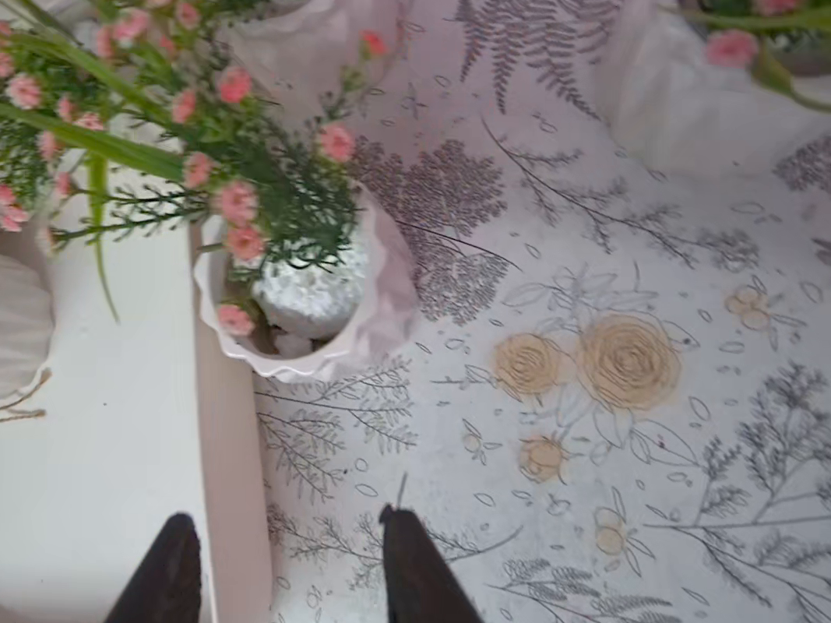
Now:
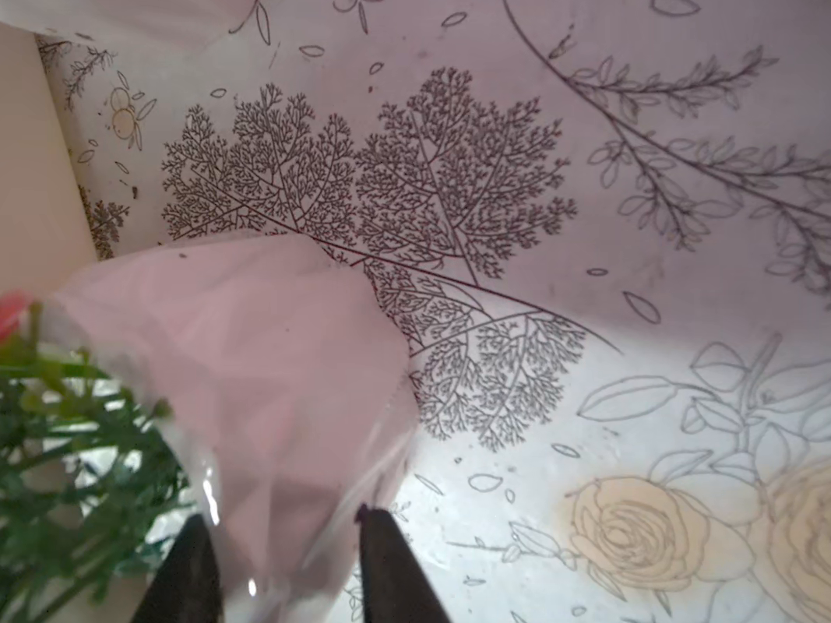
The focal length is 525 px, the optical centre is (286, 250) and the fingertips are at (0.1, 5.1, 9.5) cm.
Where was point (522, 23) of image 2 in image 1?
[488, 125]
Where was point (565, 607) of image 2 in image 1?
[491, 411]
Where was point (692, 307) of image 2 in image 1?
[553, 251]
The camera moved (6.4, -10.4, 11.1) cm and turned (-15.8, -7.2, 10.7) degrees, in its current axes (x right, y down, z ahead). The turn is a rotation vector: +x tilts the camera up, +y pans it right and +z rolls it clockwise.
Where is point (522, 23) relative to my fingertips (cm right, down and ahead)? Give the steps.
In image 1: (488, 125)
Lens distortion: small
Without the rotation = (488, 125) rotated by (15.8, 7.2, -10.7) degrees = (553, -108)
Shift in y = -108 − 23 = -131 px
Pixels from centre = -108 − 250 = -358 px
Depth = (focal length × move down − pixels from centre × move ahead) ÷ shift = (525 × (-10.4) − (-358) × 11.1) ÷ (-131) = (-5460 − (-3973.8)) ÷ (-131) = -1486.2 ÷ (-131) = 11.3 cm
Right of the camera ≈ 5.1 cm
Down from the camera ≈ -4.6 cm
From the fingertips = (right, down, depth) − fingertips = (5.1, -4.6, 11.3) − (0.1, 5.1, 9.5) = (5.0, -9.7, 1.8) cm
Between the fingers? no
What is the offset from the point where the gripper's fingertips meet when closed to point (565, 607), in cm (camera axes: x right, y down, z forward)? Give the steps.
In image 1: (491, 411)
Lens distortion: small
Without the rotation = (491, 411) rotated by (15.8, 7.2, -10.7) degrees = (576, 220)
Shift in y = 220 − 607 = -387 px
Pixels from centre = 220 − 250 = -30 px
Depth = (focal length × move down − pixels from centre × move ahead) ÷ shift = (525 × (-10.4) − (-30) × 11.1) ÷ (-387) = (-5460 − (-333)) ÷ (-387) = -5127 ÷ (-387) = 13.2 cm
Right of the camera ≈ 7.0 cm
Down from the camera ≈ 8.4 cm
From the fingertips = (right, down, depth) − fingertips = (7.0, 8.4, 13.2) − (0.1, 5.1, 9.5) = (6.9, 3.3, 3.7) cm
Between the fingers? no
